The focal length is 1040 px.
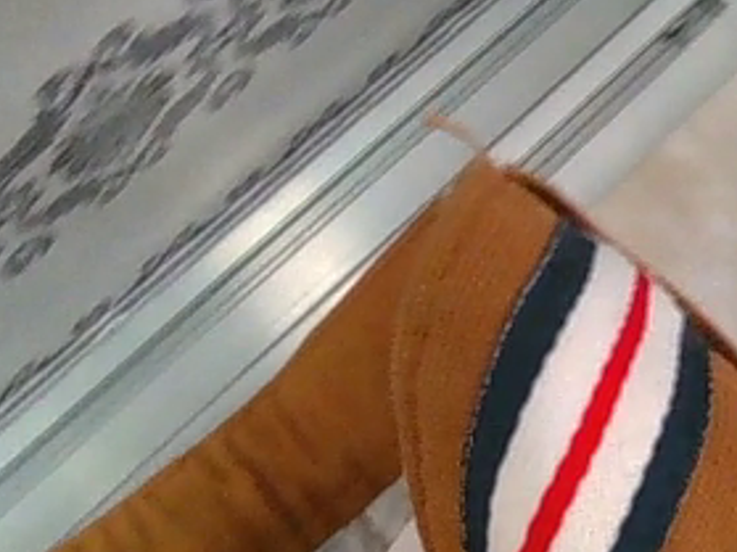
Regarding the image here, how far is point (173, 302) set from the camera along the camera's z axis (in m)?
0.331

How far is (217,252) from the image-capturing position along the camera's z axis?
335 millimetres

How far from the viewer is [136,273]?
0.318 m

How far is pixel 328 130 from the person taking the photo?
34.3cm

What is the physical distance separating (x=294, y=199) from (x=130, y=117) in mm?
117

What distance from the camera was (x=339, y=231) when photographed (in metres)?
0.336

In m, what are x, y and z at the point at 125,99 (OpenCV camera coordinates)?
(-0.047, -0.034, 0.216)

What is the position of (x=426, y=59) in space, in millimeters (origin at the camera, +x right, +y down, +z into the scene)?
(20, -71, 349)

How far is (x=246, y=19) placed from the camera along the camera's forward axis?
0.229m

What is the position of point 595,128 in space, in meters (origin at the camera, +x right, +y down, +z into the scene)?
(0.070, -0.045, 0.316)

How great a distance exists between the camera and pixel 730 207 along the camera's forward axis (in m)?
0.303

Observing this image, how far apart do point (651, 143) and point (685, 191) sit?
1.9 centimetres

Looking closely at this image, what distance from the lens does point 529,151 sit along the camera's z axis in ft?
1.028

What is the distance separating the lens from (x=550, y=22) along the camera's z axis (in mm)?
347

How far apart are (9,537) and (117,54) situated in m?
0.174
